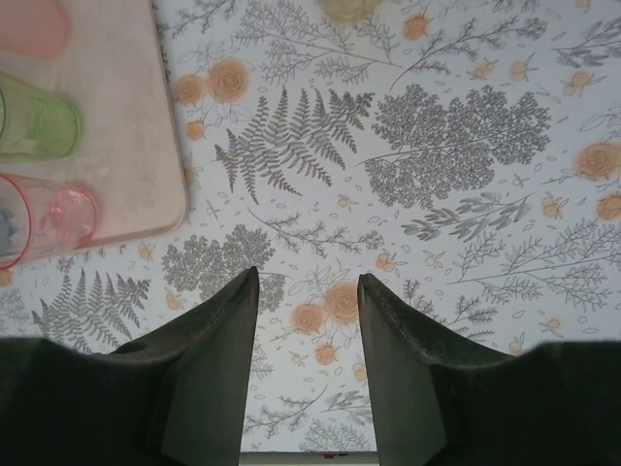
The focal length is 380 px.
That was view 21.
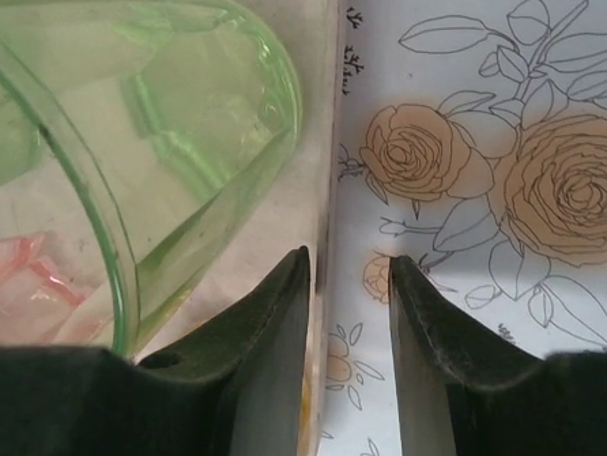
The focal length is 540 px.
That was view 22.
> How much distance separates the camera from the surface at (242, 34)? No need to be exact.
13 centimetres
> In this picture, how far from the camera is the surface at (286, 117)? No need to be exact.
14 centimetres
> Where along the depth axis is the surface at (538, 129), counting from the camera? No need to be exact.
12 centimetres
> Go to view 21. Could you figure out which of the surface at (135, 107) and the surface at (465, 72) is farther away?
the surface at (135, 107)
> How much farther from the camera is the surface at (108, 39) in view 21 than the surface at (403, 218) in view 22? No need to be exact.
23 centimetres
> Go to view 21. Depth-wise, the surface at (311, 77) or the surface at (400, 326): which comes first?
the surface at (400, 326)
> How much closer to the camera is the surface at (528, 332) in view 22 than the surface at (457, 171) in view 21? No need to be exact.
19 centimetres
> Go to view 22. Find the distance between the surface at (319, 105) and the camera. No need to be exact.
14 centimetres
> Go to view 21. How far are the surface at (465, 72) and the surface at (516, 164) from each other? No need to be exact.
9 centimetres
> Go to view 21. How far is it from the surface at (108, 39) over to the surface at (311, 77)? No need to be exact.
21 centimetres
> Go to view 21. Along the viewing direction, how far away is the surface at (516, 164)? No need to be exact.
32 centimetres
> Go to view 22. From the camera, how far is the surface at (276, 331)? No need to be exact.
9 centimetres
